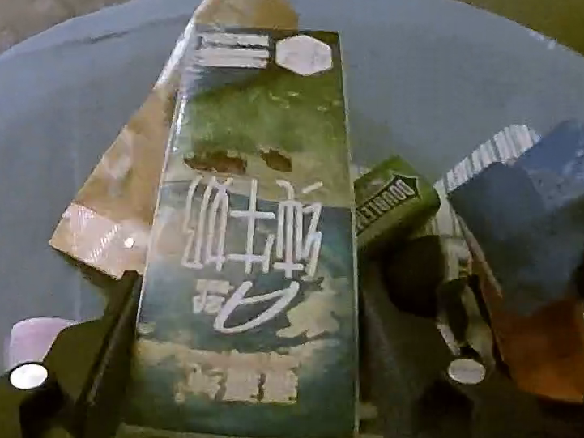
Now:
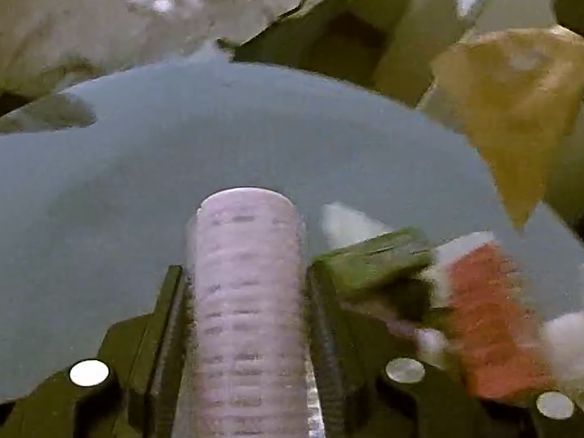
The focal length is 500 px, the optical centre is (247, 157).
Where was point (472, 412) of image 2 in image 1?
on the gripper
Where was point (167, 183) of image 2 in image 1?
[19, 201]
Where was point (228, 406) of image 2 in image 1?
moved
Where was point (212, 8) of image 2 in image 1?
out of view
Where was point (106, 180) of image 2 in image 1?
out of view
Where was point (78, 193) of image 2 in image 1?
out of view
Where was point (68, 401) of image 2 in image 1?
on the gripper
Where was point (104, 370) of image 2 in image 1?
on the gripper
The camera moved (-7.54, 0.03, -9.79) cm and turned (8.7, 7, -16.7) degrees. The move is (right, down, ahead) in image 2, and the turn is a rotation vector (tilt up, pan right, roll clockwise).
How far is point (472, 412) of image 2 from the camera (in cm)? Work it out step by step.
Match in image 1: it moves with the camera, so can't triangulate
Depth ≈ 6.3 cm
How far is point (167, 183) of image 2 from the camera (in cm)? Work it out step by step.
Match in image 1: (19, 201)
Lens distortion: too large to triangulate
Depth ≈ 26.9 cm
